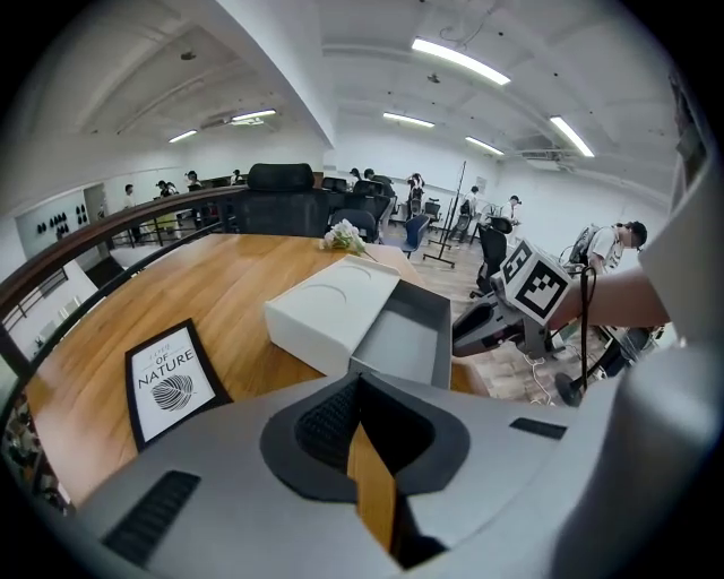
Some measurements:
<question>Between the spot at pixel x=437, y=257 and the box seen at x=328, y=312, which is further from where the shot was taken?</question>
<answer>My answer is the spot at pixel x=437, y=257.</answer>
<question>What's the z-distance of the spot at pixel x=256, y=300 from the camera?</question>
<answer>Somewhere near 341 mm.</answer>
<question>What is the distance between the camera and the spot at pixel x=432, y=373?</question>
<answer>Approximately 237 mm.</answer>
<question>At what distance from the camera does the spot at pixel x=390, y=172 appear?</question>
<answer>Roughly 4198 mm.</answer>
